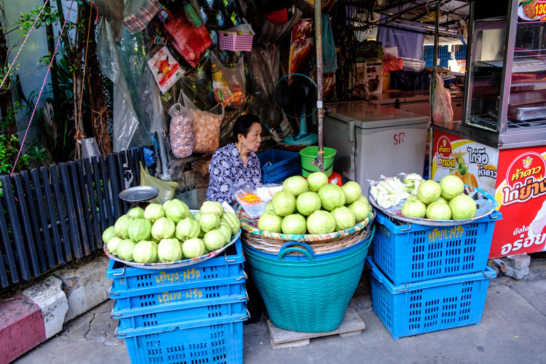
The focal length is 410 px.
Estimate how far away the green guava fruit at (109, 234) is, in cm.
253.9
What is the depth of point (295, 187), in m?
2.75
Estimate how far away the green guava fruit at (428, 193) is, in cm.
275.4
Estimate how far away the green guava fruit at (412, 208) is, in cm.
267.8
